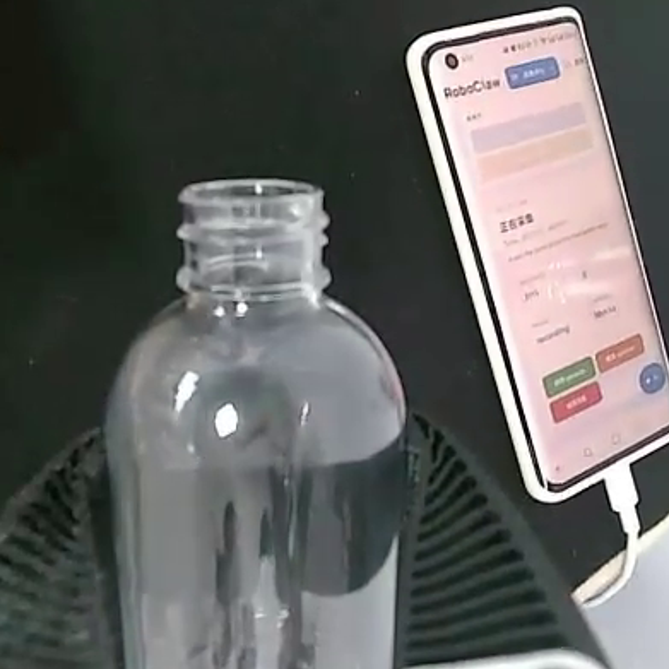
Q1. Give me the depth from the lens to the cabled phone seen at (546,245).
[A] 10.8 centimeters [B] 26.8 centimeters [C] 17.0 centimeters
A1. [B]

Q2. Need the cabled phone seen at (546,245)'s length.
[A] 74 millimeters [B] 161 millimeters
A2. [B]

